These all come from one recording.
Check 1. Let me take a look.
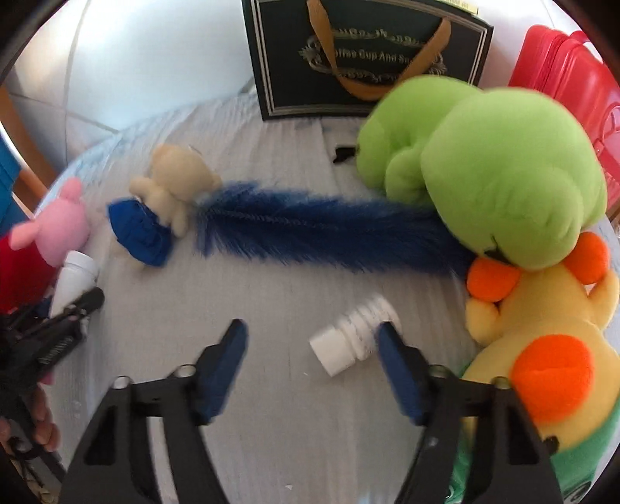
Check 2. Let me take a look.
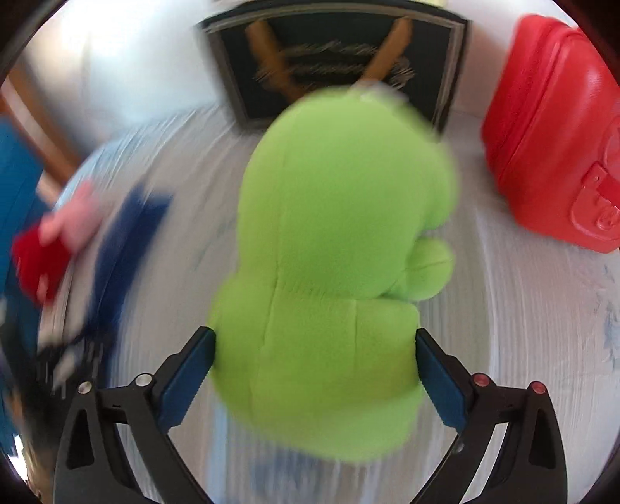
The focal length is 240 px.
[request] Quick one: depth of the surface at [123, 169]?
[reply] 31.8 cm.
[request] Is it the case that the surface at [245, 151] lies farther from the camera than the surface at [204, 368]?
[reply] Yep.
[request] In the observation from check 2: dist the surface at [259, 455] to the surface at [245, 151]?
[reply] 36.3 cm.
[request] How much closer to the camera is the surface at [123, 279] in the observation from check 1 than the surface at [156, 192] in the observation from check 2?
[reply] 12.7 cm.
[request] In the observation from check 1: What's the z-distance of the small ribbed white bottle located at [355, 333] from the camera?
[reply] 12.2 cm.
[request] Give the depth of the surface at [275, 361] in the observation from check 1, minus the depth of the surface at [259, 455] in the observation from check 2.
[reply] -3.1 cm.
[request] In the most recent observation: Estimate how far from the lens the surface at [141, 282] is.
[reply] 23.0 cm.
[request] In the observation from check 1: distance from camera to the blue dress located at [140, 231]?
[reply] 15.5 cm.
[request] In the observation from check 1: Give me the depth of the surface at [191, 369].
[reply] 7.3 cm.
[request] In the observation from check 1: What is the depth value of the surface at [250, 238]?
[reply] 16.9 cm.
